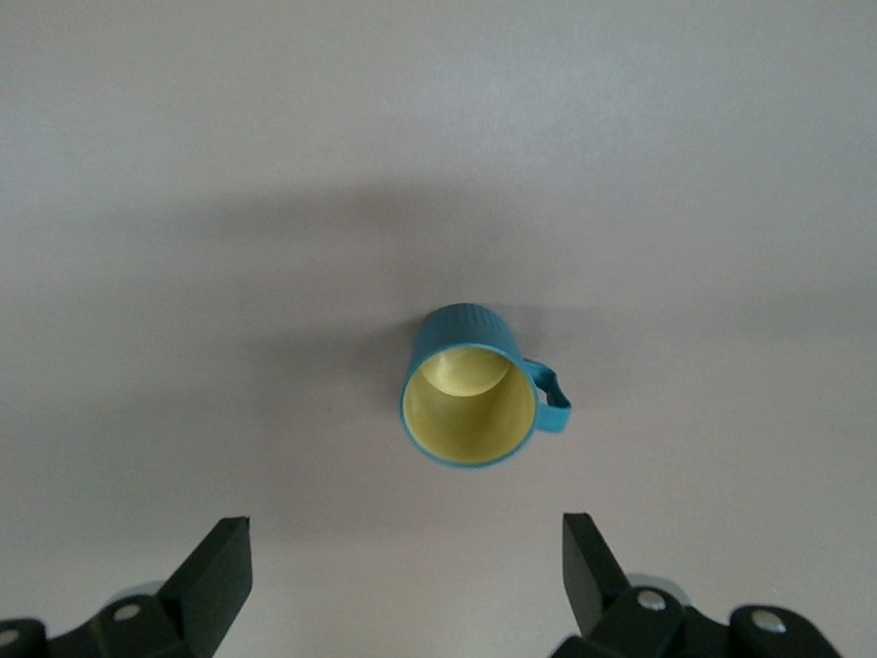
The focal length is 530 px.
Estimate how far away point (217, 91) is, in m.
0.34
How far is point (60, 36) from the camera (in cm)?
33.4
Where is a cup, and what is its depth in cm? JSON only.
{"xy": [470, 405], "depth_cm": 39.6}
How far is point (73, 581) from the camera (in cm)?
47.0
